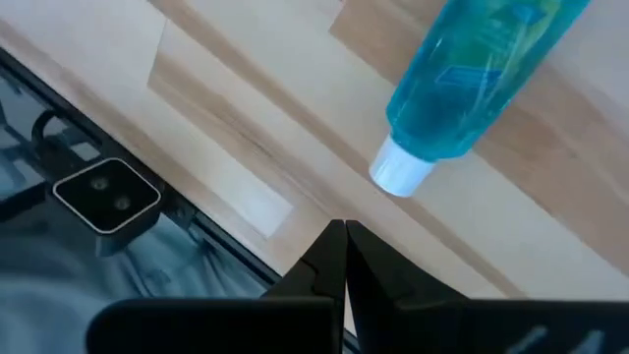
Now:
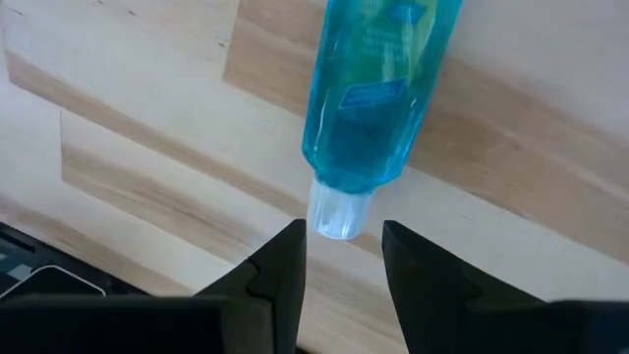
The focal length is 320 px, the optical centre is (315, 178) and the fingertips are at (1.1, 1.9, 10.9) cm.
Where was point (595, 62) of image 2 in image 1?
out of view
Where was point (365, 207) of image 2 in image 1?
[424, 175]
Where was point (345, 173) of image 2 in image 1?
[417, 141]
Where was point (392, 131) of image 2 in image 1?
[473, 115]
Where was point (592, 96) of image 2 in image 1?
out of view
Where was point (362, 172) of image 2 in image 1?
[432, 144]
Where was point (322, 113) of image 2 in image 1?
[416, 83]
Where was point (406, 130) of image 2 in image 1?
[485, 117]
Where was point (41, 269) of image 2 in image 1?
[109, 160]
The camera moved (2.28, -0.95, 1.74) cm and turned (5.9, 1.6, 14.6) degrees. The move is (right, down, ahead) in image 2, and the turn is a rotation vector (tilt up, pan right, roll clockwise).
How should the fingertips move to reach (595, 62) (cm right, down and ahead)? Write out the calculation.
In image 1: out of view, so can't triangulate
Estimated depth ≈ 9.2 cm
Right of the camera ≈ 8.2 cm
Down from the camera ≈ -3.4 cm
Offset = (right, down, depth) - fingertips = (8.2, -3.4, 9.2) - (1.1, 1.9, 10.9) = (7.1, -5.3, -1.7) cm
Is that point where the fingertips would close? no
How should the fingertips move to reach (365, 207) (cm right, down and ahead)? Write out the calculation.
In image 1: (424, 175)
Lens distortion: small
Without the rotation = (424, 175) rotated by (-5.9, -1.6, -14.6) degrees = (414, 181)
Disparity in x = 414 - 365 = 49 px
Pixels from centre = 414 - 315 = 99 px
Depth = (focal length · move right - pixels from centre · move ahead) / disparity = (320 · 2.28 - 99 · 1.74) / 49 = (729.6 - 172.26) / 49 = 557.34 / 49 = 11.4 cm
Right of the camera = (x - centre x) · depth / focal length = (365 - 315) · 11.4 / 320 = 1.8 cm
Down from the camera = (y - centre y) · depth / focal length = (207 - 178) · 11.4 / 320 = 1.0 cm
Offset = (right, down, depth) - fingertips = (1.8, 1.0, 11.4) - (1.1, 1.9, 10.9) = (0.7, -0.9, 0.5) cm
Is that point where the fingertips would close? maybe
